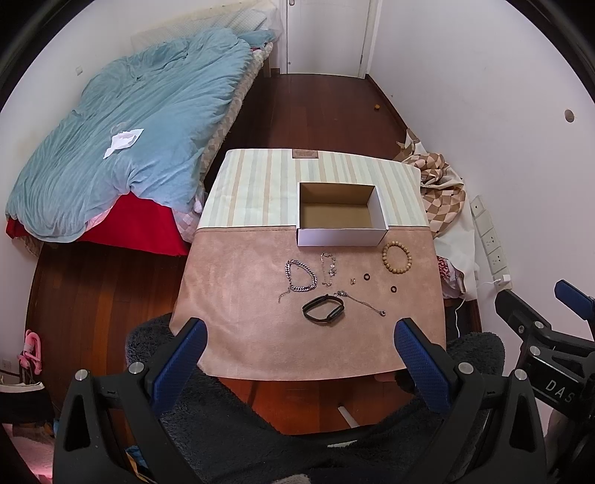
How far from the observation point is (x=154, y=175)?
0.453 metres

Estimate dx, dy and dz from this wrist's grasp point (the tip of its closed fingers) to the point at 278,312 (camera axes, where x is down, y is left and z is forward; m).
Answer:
(0.079, 0.039, 0.293)

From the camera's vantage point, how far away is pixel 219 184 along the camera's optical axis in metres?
0.563

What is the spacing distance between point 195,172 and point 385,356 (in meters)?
0.624

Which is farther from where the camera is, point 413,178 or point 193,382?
point 413,178

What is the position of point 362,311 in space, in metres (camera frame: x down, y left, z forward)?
(0.115, -0.124, 0.427)

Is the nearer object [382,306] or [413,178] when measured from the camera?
[382,306]

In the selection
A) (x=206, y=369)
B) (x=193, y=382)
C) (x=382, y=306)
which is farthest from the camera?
(x=382, y=306)

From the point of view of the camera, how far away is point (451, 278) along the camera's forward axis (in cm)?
75.8

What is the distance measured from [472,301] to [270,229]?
3.170 ft

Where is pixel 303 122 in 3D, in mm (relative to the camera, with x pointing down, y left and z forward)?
(-929, -33, 1445)

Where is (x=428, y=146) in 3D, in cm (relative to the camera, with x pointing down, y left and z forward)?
(-66.2, -80.7, 115.1)

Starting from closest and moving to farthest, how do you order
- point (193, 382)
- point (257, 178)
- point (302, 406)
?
point (193, 382) → point (257, 178) → point (302, 406)

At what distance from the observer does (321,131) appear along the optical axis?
1.395m

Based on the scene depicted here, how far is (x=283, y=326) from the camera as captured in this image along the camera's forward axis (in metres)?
0.413

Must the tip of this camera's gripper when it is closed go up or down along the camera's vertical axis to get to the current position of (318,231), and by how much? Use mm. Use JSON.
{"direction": "up", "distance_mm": 75}

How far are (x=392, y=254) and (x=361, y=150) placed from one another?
1.076m

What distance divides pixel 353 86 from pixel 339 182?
197.3 cm

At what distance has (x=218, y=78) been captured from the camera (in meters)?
0.682

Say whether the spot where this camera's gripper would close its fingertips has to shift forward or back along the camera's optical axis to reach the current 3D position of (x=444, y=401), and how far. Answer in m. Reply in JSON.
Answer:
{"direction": "back", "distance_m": 0.073}

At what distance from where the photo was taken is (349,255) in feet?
1.576

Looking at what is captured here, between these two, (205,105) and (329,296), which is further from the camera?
(205,105)

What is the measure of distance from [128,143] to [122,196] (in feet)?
0.516

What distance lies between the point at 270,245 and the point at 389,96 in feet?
6.302

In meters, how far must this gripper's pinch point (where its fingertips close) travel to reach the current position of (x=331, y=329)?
0.308

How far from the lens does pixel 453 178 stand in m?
0.857

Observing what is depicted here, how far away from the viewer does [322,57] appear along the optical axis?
1.750 m
